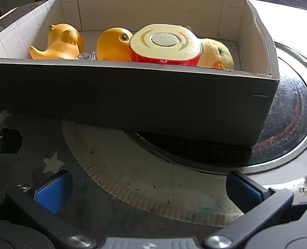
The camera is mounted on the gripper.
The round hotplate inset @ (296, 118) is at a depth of 8.1 inches.
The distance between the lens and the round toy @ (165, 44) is 6.5 inches.
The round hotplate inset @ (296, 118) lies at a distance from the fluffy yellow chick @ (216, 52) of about 4.1 inches.
